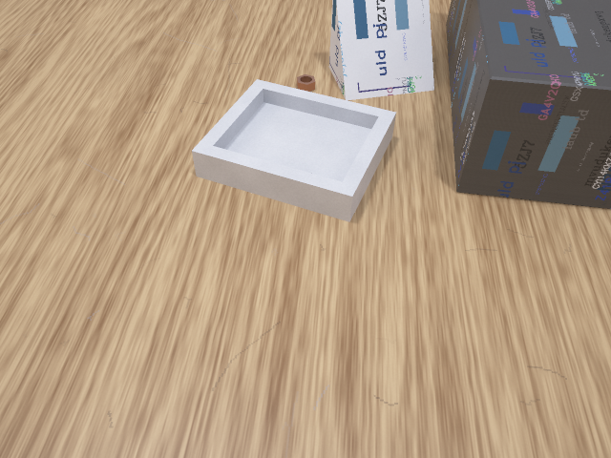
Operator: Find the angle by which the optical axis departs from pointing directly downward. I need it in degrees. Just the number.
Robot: 44
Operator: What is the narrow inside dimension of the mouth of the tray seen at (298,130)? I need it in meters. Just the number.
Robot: 0.05
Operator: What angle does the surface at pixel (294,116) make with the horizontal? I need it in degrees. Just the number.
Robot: 0
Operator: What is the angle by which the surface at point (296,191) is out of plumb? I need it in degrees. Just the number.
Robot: 0
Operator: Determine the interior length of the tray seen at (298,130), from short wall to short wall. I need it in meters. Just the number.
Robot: 0.06
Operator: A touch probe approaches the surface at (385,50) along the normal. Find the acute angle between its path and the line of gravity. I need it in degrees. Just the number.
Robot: 56
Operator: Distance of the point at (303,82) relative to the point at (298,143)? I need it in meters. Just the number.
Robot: 0.06
